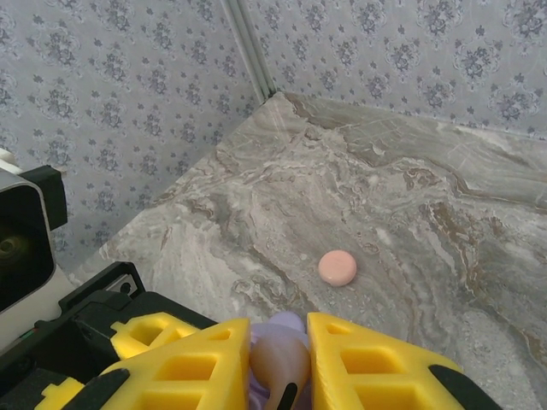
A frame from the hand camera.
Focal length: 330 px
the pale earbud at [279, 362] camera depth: 8.0cm.
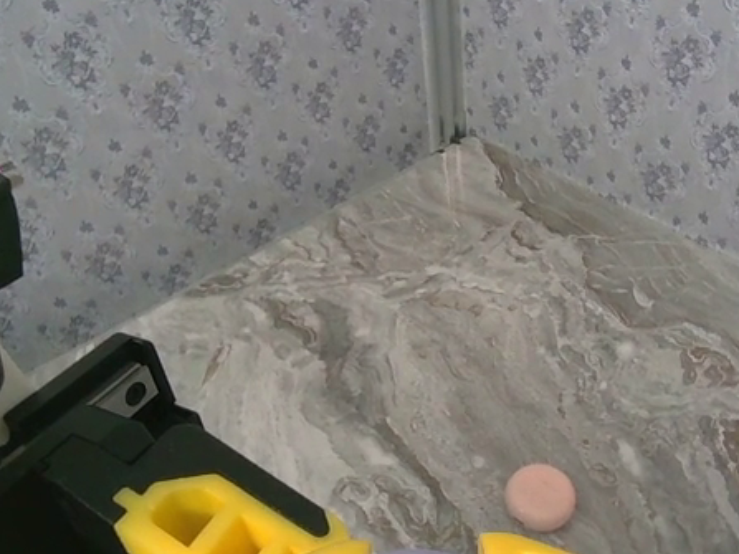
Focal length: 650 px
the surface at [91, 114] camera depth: 62.6cm.
